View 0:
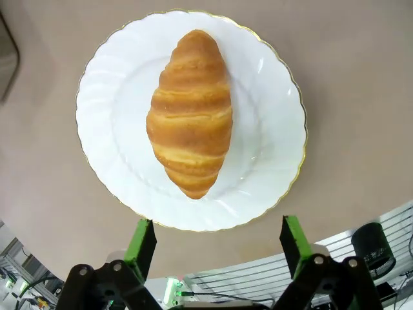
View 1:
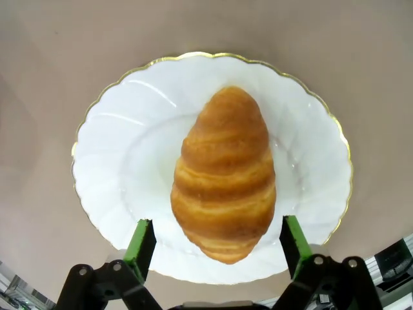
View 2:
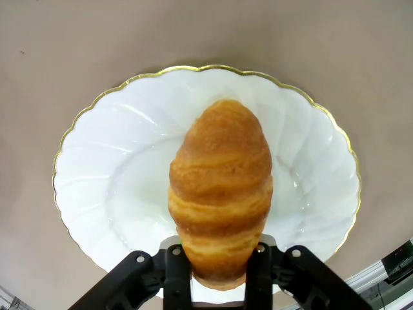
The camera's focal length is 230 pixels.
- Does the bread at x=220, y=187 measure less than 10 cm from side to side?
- yes
